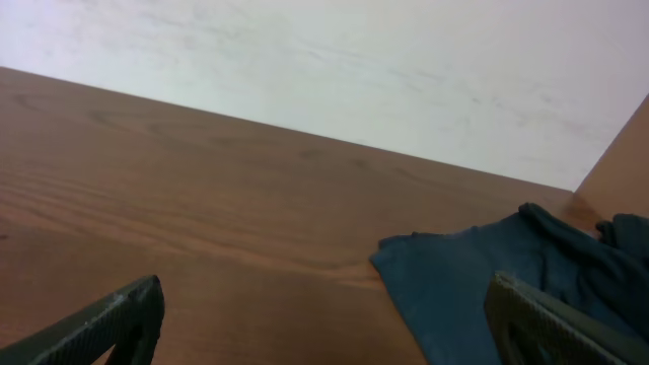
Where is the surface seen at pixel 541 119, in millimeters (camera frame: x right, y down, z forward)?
(394, -111, 586)

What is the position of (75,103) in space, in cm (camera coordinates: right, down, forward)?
(-38.3, -12.0, 50.7)

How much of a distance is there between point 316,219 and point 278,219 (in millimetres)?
48

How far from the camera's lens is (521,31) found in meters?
0.516

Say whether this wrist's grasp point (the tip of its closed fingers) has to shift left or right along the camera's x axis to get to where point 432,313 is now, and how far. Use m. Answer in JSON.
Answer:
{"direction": "right", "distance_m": 0.104}

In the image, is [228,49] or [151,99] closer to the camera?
[228,49]

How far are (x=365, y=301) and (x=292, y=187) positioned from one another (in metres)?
0.190

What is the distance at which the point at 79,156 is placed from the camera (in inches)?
15.64

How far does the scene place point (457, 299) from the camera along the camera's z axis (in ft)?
1.055

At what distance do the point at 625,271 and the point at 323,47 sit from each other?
0.467 metres

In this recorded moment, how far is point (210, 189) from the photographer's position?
404mm

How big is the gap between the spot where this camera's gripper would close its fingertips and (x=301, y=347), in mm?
193

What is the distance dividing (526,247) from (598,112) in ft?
1.215

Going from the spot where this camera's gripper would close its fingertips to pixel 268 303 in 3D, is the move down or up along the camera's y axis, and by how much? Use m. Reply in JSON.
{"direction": "down", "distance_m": 0.072}

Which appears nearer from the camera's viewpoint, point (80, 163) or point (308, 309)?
point (308, 309)

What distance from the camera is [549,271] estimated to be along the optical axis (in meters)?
0.360

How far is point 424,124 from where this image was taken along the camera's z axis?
23.30 inches

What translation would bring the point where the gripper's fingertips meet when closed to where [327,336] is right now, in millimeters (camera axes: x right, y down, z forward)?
(5, 94, 179)

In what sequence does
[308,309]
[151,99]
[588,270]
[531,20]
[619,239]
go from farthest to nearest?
[151,99] → [531,20] → [619,239] → [588,270] → [308,309]

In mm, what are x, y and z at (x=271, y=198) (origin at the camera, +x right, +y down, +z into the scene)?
(-63, 22, 416)

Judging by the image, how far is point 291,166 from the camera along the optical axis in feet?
1.620

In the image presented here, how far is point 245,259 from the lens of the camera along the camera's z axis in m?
0.323

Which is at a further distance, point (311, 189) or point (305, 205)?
point (311, 189)

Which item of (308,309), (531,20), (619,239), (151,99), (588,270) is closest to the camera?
(308,309)

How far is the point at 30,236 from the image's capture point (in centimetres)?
28.9

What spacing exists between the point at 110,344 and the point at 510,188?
26.15 inches

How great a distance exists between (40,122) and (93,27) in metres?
0.184
